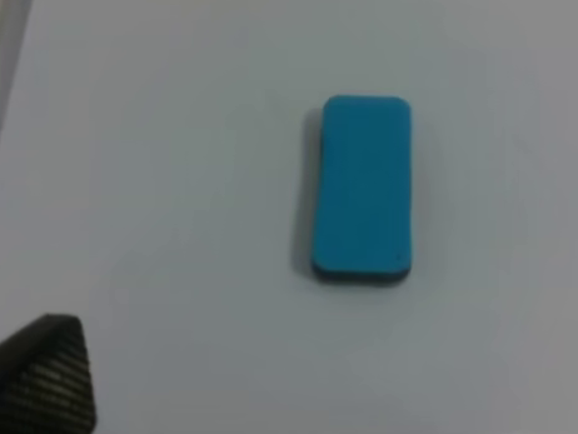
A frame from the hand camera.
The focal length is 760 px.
[request] how far away is point [233, 98] from the camera in this shot
I need it in cm. Tell me briefly.
[reply] Estimated at 42.6 centimeters.
[request] What's the depth to point [342, 235], in cm? Tell me briefly.
[reply] I'd say 36.1 centimeters.
[request] I need to know if point [50, 193] is closer than 16 centimeters to the camera. Yes or no?
[reply] No.
[request] Point [230, 68] and point [310, 317]: which is further from the camera? Tell me briefly.
[reply] Point [230, 68] lies farther out.
[request] In this picture, how far from the camera is point [443, 312], in cm? Tell me briefly.
[reply] Somewhere near 35.6 centimeters.
[request] Depth estimate for point [360, 387], please. I need it in cm. Tell me briefly.
[reply] Close to 33.7 centimeters.
